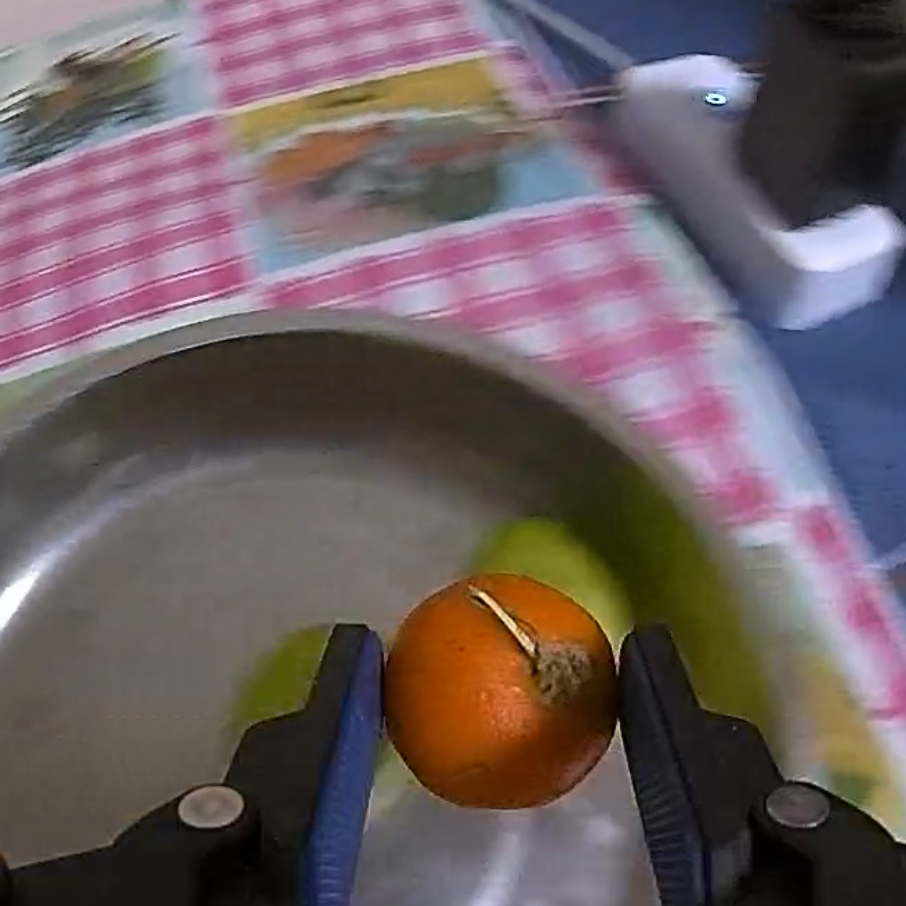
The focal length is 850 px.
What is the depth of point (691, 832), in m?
0.074
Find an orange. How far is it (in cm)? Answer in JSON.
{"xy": [499, 694], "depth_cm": 10.8}
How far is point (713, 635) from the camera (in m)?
0.187
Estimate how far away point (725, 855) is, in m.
0.070
